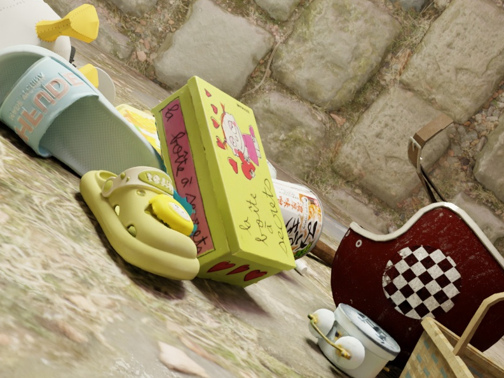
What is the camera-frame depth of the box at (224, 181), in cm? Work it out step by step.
Edge pixels: (192, 78), (250, 285)
True size parallel to the image plane: about 24.7 cm
Size in pixels = sqrt((250 - 192)^2 + (285 - 78)^2) = 215 px
Focal length: about 580 px
Depth = focal length * true size / size in pixels = 580 * 24.7 / 215 = 66.6 cm
